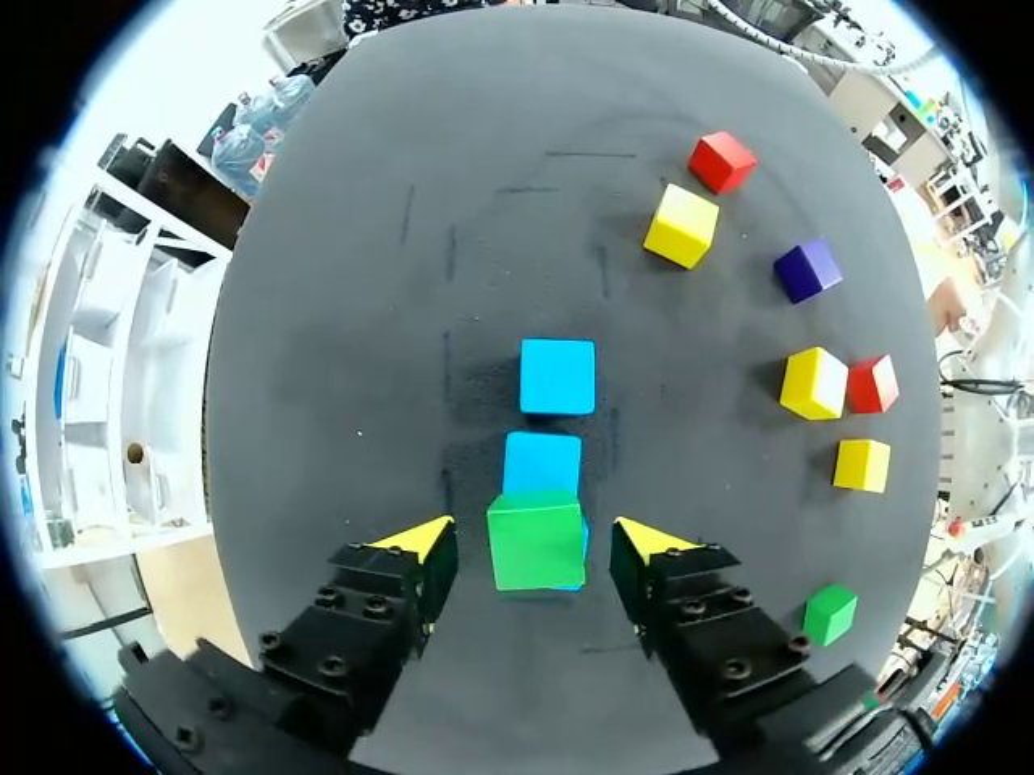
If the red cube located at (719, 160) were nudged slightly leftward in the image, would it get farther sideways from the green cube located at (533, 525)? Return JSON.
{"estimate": "no"}
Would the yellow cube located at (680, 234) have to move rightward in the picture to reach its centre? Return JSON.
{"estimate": "no"}
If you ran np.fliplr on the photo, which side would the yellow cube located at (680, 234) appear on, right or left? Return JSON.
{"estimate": "left"}
